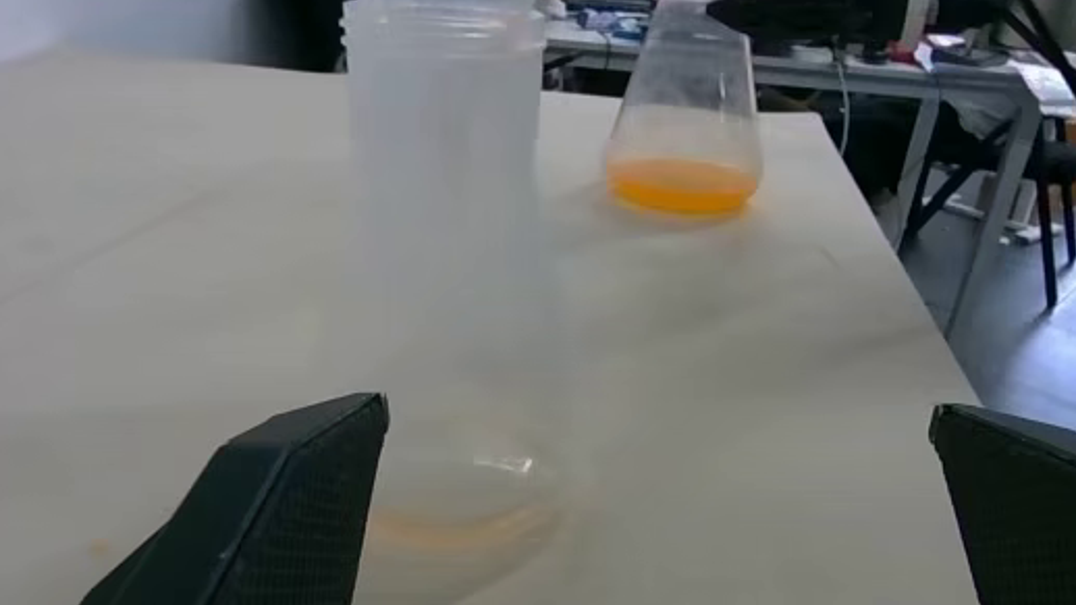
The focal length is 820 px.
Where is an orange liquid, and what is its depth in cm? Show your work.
Location: (682, 186)
Opposite edges: (610, 178), (752, 194)
Apparent span = √((752 - 610)² + (194 - 178)²) = 143 px
True span ≈ 8.2 cm
Depth = focal length · true span / apparent span = 820 · 8.2 / 143 = 47.0 cm
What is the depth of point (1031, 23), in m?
0.381
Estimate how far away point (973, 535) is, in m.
0.092
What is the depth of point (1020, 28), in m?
0.384
